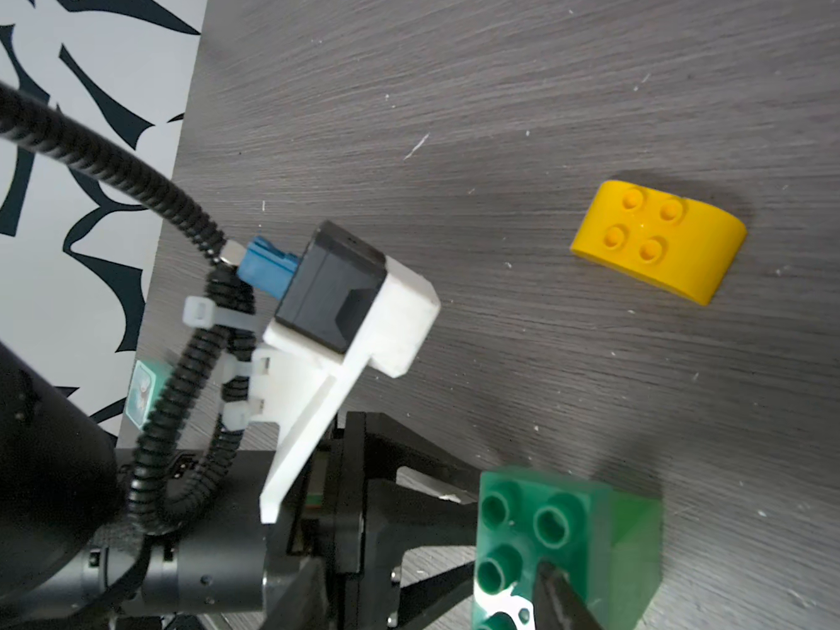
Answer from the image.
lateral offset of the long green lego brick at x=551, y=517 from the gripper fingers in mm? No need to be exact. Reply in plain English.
Looks like 29 mm to the right.
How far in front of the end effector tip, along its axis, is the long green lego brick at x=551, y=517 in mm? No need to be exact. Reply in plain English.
The long green lego brick at x=551, y=517: 16 mm.
